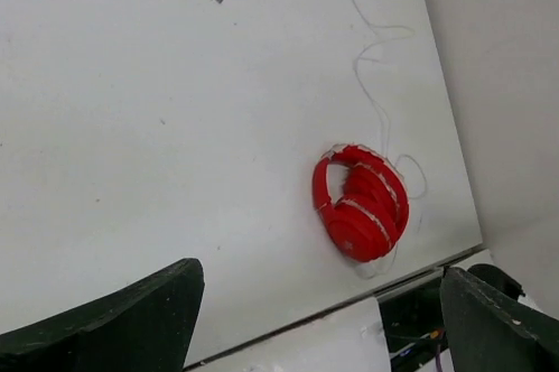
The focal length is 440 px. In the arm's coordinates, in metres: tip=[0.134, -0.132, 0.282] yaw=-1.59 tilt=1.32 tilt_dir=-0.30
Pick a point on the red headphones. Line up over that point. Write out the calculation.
Red headphones: pixel (365, 223)
Going straight down, the gripper lands at: (58, 318)
Error right in the image ≈ 0.282 m
Error up in the image ≈ 0.127 m
Image right, in the arm's axes = (cos(yaw), sin(yaw)) = (cos(-1.59), sin(-1.59)) = (-0.019, -1.000)
Image up, in the arm's axes = (-sin(yaw), cos(yaw)) = (1.000, -0.019)
Move = error right · image right + error up · image up = 0.282 · (-0.019, -1.000) + 0.127 · (1.000, -0.019) = (0.122, -0.284) m
Target = tip + move = (0.134, -0.132) + (0.122, -0.284) = (0.256, -0.416) m
Length of the move = √(0.122² + (-0.284)²) = 0.309 m
Lined up before the move (within 0.02 m)? 0.309 ≥ 0.02, so no
